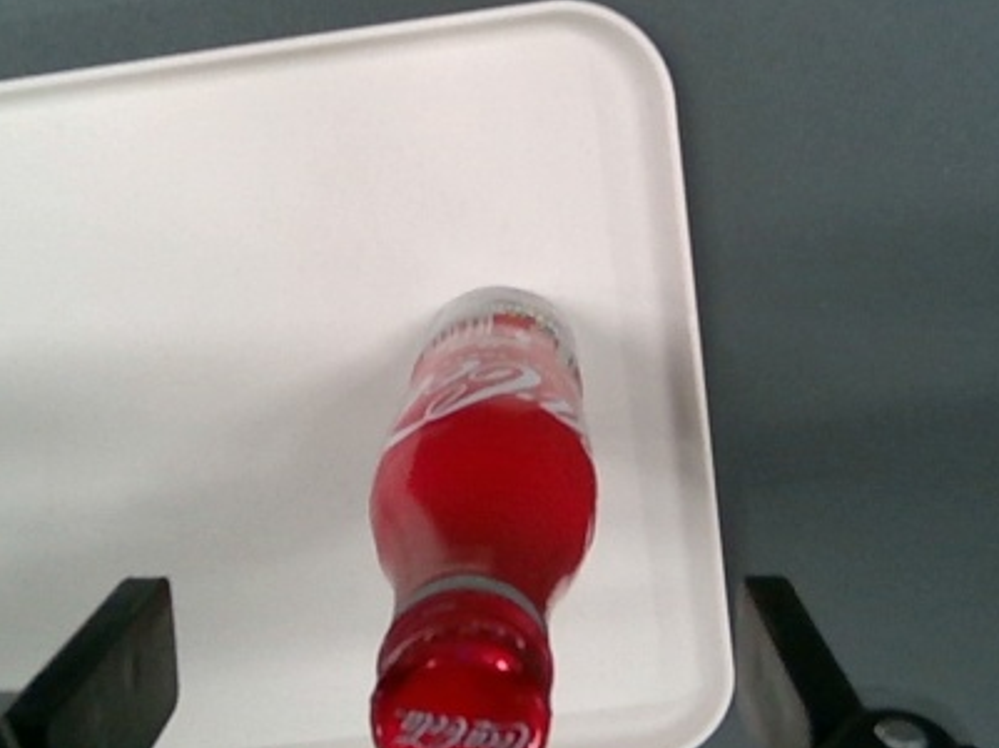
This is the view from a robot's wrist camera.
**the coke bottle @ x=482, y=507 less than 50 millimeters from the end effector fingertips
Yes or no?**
Yes.

